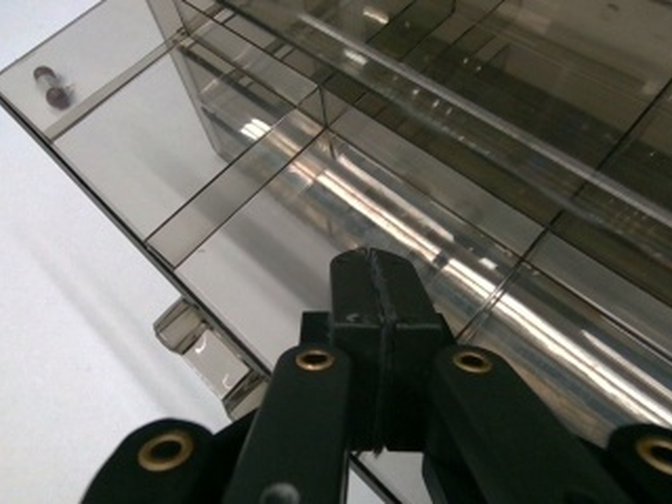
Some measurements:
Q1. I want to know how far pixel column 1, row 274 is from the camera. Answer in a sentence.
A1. Pixel column 1, row 274 appears at a camera distance of 21.3 cm.

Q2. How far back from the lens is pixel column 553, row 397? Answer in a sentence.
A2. The z-distance from the camera to pixel column 553, row 397 is 16.7 cm.

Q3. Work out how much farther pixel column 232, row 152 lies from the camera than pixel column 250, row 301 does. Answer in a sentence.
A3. The depth of pixel column 232, row 152 minus the depth of pixel column 250, row 301 comes out to 3.5 cm.

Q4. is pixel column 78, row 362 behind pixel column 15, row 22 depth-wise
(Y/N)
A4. N.

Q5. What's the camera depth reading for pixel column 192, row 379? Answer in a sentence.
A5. The camera is separated from pixel column 192, row 379 by 18.4 cm.

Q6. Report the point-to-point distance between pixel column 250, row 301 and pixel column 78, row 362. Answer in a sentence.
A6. Measured in 3D, the distance from pixel column 250, row 301 to pixel column 78, row 362 is 7.8 cm.

